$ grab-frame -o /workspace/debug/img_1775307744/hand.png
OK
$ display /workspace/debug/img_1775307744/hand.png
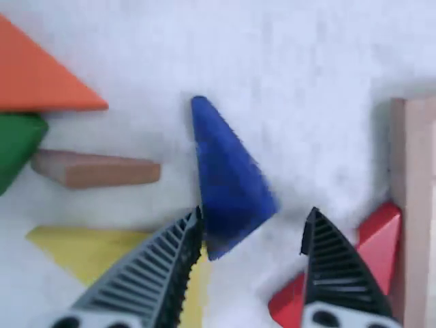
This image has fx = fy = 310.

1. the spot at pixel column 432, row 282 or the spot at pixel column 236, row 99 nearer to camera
The spot at pixel column 236, row 99.
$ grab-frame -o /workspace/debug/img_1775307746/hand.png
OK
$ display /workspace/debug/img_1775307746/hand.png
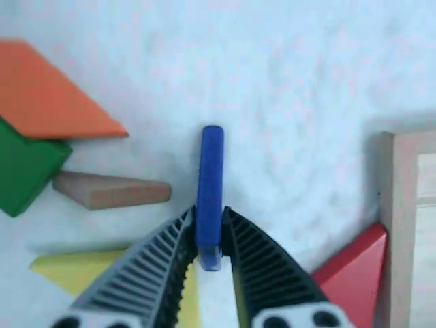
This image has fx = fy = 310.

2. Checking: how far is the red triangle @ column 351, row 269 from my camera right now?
13.1 cm.
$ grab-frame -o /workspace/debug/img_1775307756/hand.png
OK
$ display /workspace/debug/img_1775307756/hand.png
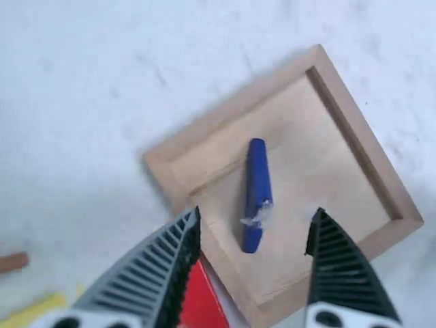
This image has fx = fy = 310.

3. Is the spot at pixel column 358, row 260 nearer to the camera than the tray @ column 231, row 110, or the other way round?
The spot at pixel column 358, row 260.
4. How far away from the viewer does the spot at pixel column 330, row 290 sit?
8.3 cm.
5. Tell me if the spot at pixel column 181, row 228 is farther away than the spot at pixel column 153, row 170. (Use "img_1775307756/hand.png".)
No.
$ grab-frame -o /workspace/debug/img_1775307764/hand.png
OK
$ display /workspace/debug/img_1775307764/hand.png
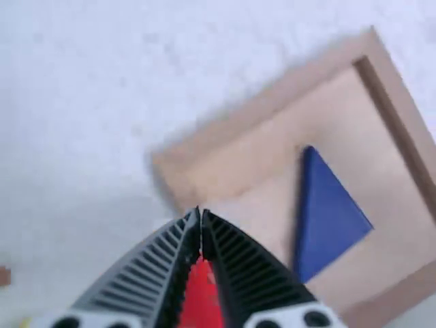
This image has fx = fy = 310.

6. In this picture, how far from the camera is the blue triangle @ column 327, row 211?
14.6 cm.
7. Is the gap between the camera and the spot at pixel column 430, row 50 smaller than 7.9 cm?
No.
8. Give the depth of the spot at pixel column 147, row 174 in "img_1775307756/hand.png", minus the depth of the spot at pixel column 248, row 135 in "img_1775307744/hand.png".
6.5 cm.
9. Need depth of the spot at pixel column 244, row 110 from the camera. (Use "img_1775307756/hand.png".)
17.7 cm.
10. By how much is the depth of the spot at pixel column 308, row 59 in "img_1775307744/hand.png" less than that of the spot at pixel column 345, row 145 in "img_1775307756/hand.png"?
7.3 cm.
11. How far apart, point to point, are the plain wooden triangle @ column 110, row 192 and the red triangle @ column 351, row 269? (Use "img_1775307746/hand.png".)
10.3 cm.
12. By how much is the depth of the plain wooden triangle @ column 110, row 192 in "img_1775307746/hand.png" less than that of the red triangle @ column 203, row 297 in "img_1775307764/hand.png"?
3.7 cm.
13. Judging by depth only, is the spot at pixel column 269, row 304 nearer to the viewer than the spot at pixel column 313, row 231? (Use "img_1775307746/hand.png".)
Yes.
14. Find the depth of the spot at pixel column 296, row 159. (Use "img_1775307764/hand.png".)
14.6 cm.
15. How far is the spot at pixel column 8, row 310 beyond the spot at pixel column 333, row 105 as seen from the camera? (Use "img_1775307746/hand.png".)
2.2 cm.
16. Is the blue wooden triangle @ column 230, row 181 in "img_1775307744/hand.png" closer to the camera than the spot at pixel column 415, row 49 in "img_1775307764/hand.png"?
Yes.
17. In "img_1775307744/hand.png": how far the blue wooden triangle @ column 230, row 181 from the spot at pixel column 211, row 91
3.2 cm.
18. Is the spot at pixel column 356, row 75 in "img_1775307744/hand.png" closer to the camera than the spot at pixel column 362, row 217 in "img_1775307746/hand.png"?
Yes.
